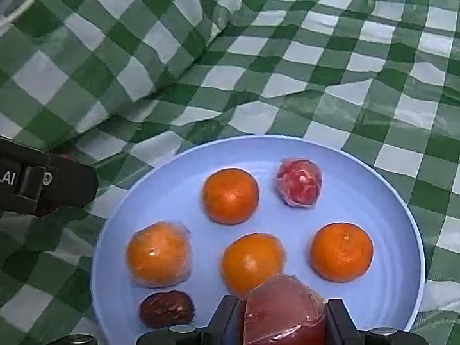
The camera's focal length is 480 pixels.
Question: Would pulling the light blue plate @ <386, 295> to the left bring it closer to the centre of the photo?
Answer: yes

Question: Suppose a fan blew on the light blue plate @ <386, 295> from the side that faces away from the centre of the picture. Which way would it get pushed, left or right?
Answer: left

